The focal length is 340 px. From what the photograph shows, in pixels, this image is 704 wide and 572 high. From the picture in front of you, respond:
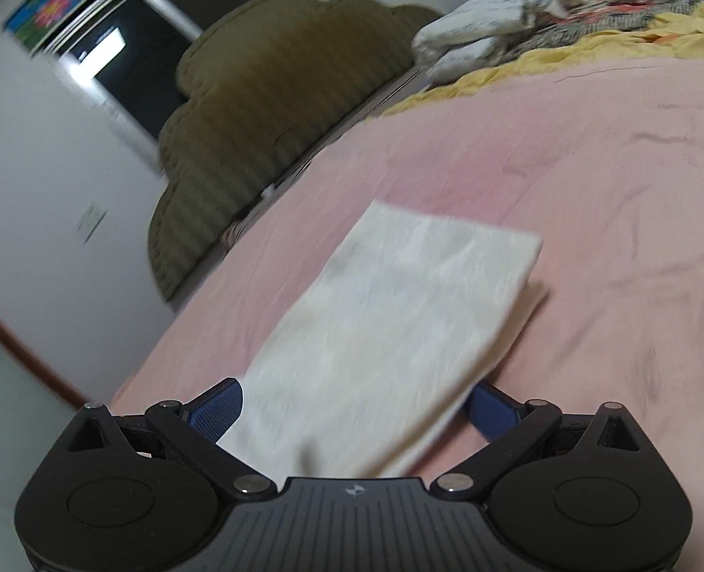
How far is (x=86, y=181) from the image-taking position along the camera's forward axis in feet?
3.742

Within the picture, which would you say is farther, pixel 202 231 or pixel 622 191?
pixel 202 231

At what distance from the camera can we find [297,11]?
1.289 meters

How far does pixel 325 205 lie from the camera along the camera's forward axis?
1.720 ft

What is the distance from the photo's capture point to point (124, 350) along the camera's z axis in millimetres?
1374

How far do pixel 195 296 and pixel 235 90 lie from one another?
42.01 inches

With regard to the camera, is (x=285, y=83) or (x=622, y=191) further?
(x=285, y=83)

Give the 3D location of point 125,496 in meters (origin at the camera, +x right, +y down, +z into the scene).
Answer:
(-0.041, 0.037, 0.044)

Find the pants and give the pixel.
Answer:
[396,315]

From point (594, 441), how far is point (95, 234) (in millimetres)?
1677

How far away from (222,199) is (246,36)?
0.794 metres

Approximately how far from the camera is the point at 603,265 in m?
0.152

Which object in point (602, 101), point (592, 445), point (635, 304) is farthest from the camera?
point (602, 101)

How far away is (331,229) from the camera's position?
0.437 meters

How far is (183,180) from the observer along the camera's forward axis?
1.313 meters

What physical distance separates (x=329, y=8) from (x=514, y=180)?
1722 millimetres

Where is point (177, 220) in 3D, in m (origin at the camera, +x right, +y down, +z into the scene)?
(-0.751, -0.290, 1.345)

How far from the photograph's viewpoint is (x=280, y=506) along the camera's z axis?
49 millimetres
